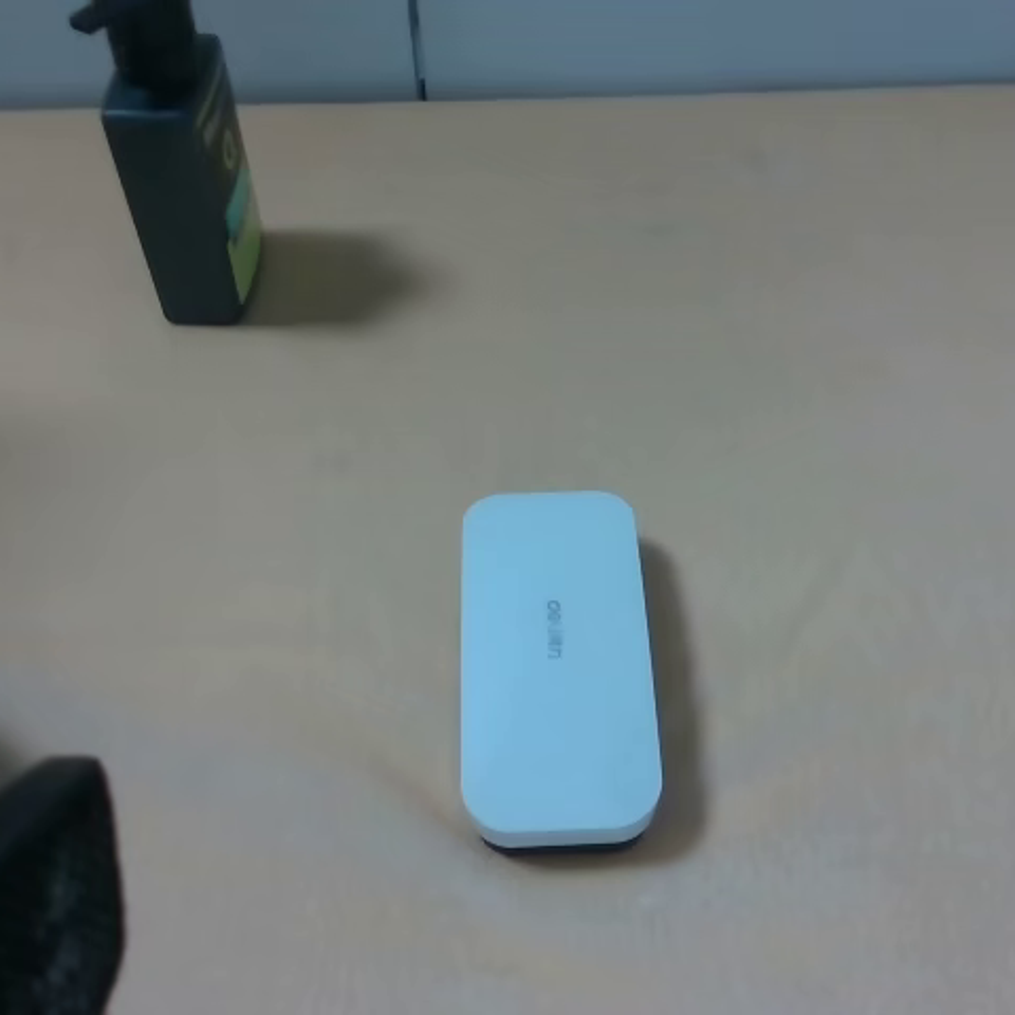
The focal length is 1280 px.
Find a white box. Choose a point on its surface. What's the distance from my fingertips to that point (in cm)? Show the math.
Where the fingertips would meet: at (595, 830), depth ≈ 12.0 cm
White box: at (555, 667), depth ≈ 38.5 cm
Ahead = object depth − fingertip depth = 38.5 − 12.0 = 26.5 cm
Right of the fingertips ≈ -0.7 cm
Down from the fingertips ≈ 1.7 cm
Distance = √(ahead² + right² + down²) = √(26.5² + (-0.7)² + 1.7²) = 26.6 cm
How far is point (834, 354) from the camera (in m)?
0.514
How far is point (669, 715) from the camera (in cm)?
40.6
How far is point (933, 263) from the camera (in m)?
0.550
